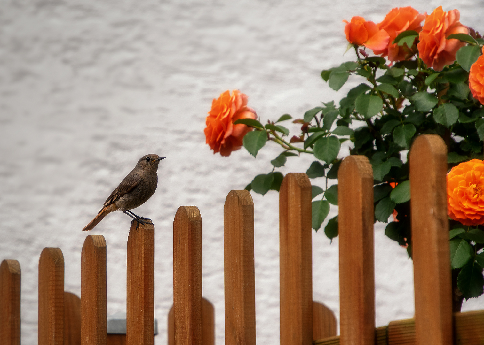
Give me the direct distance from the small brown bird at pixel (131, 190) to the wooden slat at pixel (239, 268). 36.4 cm.
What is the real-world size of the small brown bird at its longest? 16.1 cm.
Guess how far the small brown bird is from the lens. 123.2 cm.
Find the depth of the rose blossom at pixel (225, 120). 101.6 cm.
